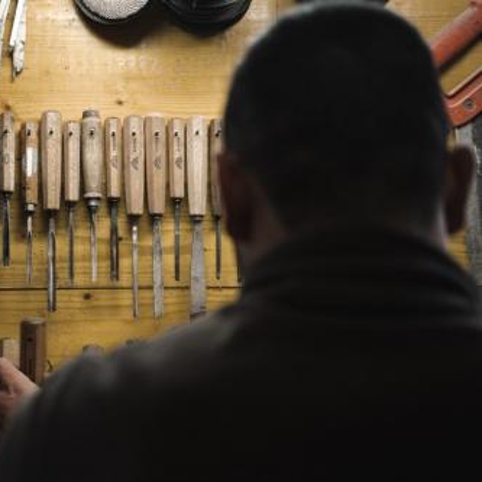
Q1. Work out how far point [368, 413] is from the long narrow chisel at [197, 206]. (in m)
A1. 0.73 metres

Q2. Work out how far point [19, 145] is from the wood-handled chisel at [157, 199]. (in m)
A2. 0.19 metres

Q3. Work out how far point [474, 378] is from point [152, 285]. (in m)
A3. 0.73 metres

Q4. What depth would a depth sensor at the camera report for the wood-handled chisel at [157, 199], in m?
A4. 1.51 metres

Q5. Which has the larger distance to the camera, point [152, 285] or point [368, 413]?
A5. point [152, 285]

